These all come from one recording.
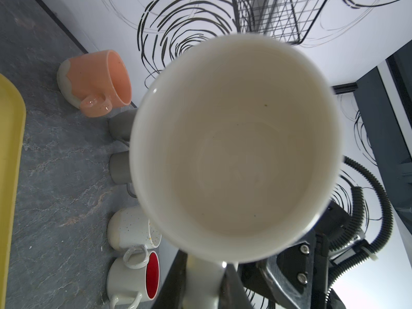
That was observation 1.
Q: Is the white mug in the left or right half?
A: left
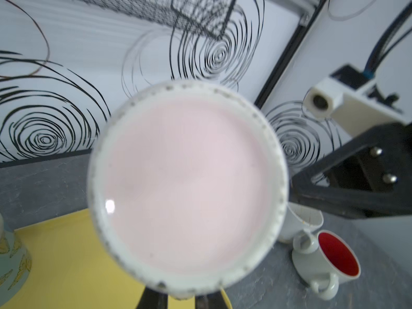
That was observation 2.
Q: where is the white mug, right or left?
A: right
